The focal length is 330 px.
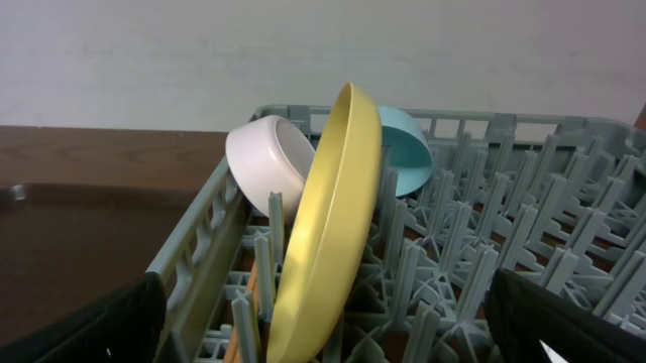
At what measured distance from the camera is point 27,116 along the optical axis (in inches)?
24.05

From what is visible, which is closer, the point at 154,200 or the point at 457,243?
the point at 457,243

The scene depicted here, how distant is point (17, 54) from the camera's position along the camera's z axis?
555 mm

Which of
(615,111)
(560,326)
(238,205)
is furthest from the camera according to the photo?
(615,111)

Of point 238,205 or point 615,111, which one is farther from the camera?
point 615,111

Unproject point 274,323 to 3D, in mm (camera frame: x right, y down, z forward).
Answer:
(-36, 112, 256)

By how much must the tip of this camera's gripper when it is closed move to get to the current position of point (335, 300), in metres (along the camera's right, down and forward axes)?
(0.007, 0.017, 0.046)

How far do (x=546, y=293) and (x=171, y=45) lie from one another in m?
0.607

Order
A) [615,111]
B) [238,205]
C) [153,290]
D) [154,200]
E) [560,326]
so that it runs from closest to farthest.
[560,326] < [153,290] < [238,205] < [154,200] < [615,111]

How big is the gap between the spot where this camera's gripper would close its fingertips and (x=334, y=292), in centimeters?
4.6

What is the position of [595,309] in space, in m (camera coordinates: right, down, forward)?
(0.235, 0.110, 0.277)

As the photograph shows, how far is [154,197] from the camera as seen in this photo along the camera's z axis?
415 mm

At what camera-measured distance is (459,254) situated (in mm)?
326

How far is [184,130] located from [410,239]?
0.467 metres

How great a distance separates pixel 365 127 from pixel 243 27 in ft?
1.486

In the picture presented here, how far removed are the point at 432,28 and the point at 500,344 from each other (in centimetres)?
54.0

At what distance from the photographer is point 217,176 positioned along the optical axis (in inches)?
11.18

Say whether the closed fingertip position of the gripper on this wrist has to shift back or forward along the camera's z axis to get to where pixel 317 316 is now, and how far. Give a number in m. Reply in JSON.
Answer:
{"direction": "forward", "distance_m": 0.046}

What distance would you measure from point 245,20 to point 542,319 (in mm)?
558

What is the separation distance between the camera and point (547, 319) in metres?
0.071

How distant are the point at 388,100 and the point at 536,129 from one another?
0.946 ft

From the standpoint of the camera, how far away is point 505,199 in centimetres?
42.9

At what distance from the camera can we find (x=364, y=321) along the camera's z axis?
0.862ft

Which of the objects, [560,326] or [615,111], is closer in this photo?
[560,326]

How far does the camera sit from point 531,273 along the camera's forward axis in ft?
1.009

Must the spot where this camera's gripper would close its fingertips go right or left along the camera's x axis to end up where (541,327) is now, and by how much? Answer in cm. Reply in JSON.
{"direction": "right", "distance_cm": 5.0}

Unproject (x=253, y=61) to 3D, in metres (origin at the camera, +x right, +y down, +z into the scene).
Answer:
(-0.112, -0.201, 0.552)
